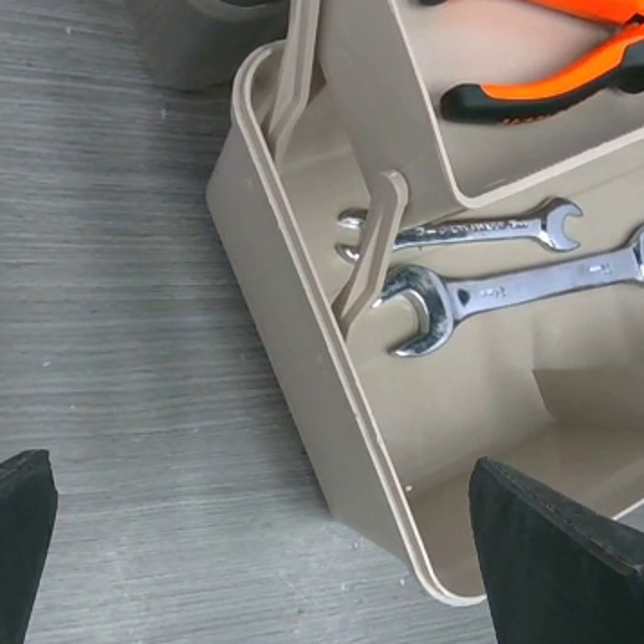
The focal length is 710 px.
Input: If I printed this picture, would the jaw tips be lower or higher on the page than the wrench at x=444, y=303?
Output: The jaw tips are lower in the picture.
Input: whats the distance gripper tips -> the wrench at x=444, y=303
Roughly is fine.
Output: 25 cm in a straight line.
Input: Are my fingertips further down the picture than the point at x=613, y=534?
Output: No.
